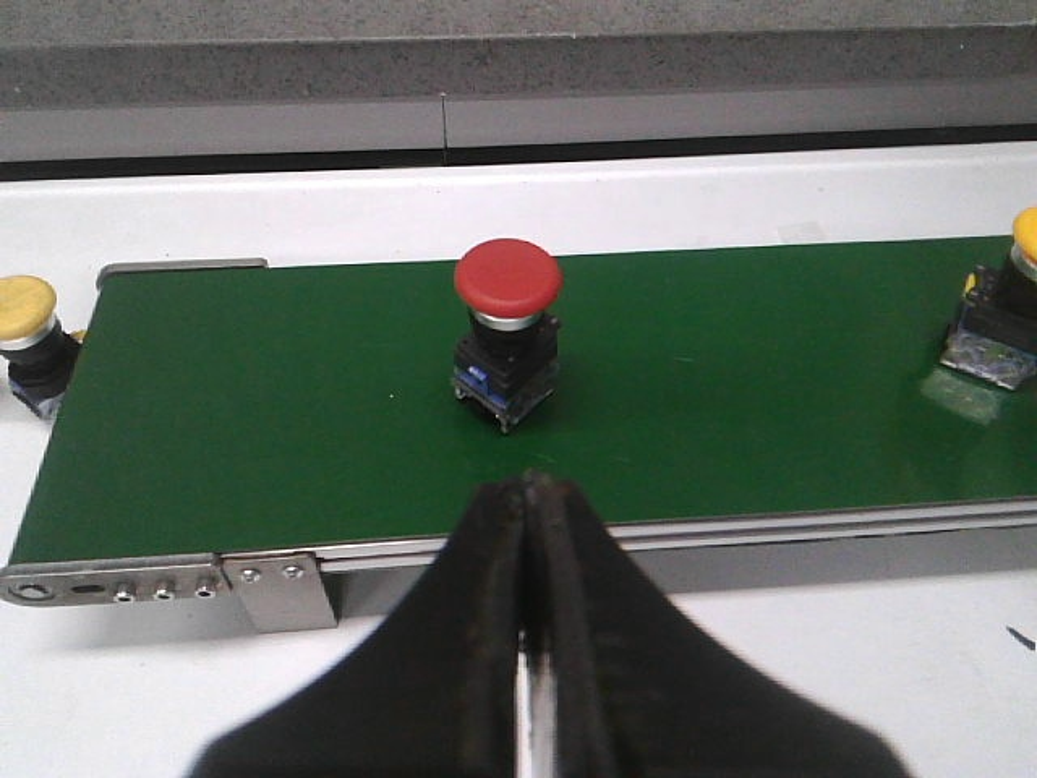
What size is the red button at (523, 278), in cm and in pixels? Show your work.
Real size ≈ 3.8 cm
Opposite edges: (456, 278), (561, 278)
Size in the image = 561 − 456 = 105 px
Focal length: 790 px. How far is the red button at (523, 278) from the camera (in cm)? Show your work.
Depth = focal length × real size / size in the image = 790 × 3.8 / 105 = 28.6 cm
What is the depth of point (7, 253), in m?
0.476
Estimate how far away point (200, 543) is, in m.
0.292
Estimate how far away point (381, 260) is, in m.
0.483
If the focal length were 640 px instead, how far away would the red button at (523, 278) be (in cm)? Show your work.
Depth = focal length × real size / size in the image = 640 × 3.8 / 105 = 23.2 cm
